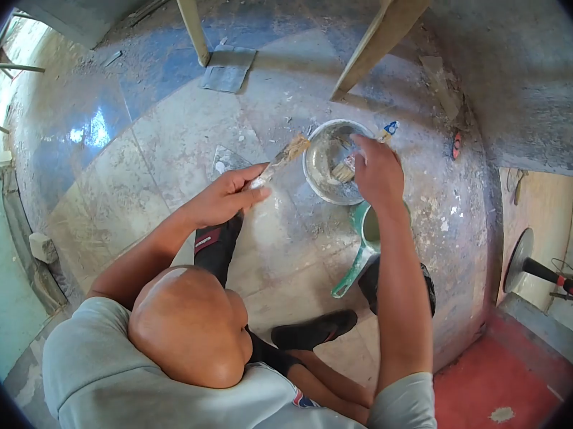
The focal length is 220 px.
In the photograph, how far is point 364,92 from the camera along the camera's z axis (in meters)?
0.507

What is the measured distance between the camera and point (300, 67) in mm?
483

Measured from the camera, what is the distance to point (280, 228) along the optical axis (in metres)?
0.573

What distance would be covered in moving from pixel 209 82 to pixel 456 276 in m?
1.111

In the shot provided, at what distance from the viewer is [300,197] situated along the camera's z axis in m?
0.558

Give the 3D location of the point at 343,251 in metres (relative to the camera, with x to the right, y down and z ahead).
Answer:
(0.161, 0.107, 0.606)

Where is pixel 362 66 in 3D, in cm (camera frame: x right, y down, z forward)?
(15.0, -29.0, 34.1)

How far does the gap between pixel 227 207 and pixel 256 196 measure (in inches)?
1.79

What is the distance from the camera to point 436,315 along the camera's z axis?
0.725 meters

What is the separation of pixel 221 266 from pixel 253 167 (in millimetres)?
296

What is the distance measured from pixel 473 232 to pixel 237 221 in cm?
88.9

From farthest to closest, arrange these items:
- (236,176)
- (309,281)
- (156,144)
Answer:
(309,281) → (156,144) → (236,176)

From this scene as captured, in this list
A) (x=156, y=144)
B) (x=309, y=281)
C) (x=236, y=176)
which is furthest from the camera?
(x=309, y=281)

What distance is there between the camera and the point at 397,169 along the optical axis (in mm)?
336

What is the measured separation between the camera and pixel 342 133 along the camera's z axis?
51.5 cm

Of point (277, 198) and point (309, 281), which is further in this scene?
point (309, 281)

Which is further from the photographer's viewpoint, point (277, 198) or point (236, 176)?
point (277, 198)

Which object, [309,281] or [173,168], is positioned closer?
[173,168]

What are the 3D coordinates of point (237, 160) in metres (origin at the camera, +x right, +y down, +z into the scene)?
(-0.120, -0.133, 0.524)

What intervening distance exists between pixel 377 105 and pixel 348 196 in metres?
0.277

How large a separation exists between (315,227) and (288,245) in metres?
0.088

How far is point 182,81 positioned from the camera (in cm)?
46.1

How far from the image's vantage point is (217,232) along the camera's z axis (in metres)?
0.512
